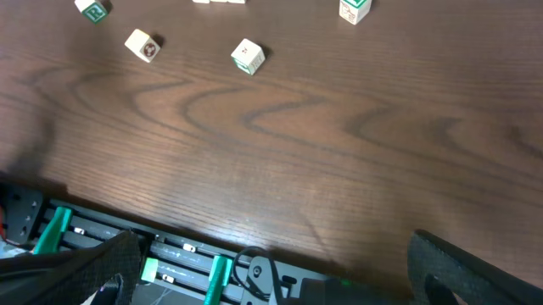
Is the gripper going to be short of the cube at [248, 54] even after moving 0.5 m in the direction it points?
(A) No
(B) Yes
(A) No
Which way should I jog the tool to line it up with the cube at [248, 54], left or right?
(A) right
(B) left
(B) left
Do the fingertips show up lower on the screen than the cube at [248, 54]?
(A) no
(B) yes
(B) yes
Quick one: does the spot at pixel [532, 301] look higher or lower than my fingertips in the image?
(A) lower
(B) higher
(A) lower
